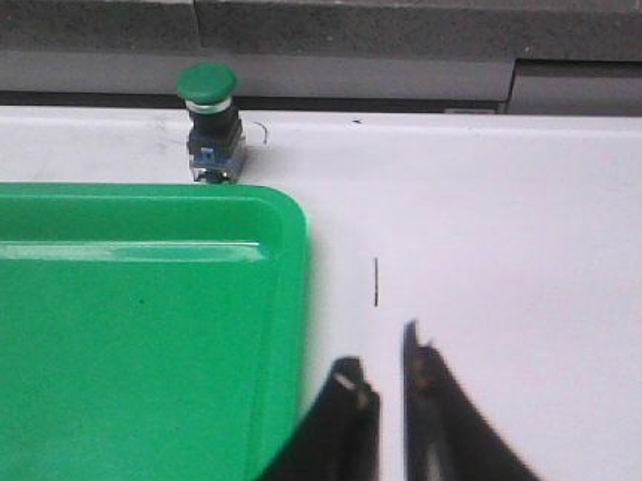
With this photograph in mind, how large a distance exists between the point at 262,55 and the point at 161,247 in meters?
0.163

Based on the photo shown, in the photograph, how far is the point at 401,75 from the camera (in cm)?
54.1

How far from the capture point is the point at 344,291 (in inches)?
17.28

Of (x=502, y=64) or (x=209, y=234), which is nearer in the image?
(x=209, y=234)

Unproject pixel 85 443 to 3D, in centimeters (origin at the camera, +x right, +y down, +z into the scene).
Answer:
(-11.4, 9.9, 37.6)

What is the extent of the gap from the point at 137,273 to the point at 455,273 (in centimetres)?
19.1

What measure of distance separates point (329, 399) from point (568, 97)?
504mm

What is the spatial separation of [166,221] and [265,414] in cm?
15.7

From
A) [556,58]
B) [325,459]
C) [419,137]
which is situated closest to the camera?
[325,459]

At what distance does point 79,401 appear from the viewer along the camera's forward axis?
1.286 ft

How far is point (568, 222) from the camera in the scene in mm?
473

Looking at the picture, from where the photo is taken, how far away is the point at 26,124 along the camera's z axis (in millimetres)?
553

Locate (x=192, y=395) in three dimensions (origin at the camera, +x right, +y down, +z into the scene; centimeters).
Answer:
(-6.6, 8.0, 39.2)

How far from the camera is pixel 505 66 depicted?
1.743 ft

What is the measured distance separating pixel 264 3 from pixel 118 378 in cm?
25.6

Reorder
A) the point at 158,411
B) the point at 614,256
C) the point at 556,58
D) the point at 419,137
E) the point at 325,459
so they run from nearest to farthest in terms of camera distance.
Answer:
the point at 325,459, the point at 158,411, the point at 614,256, the point at 556,58, the point at 419,137

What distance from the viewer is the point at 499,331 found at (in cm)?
41.7

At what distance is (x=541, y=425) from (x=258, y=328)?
0.530 feet

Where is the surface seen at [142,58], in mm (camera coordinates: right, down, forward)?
(-128, -131, 537)

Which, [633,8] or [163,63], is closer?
[633,8]

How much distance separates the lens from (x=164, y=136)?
542 mm

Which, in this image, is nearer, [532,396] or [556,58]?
[532,396]

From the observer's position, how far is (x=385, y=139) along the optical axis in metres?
0.535
